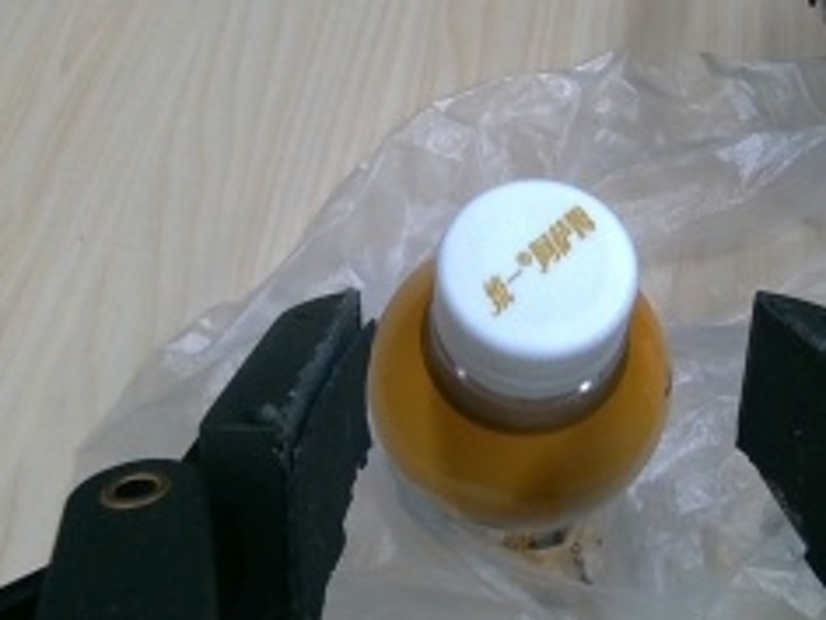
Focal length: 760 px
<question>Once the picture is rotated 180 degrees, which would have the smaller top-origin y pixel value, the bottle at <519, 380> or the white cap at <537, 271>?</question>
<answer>The bottle.</answer>
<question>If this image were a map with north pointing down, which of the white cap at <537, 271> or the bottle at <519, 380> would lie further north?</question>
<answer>The bottle.</answer>
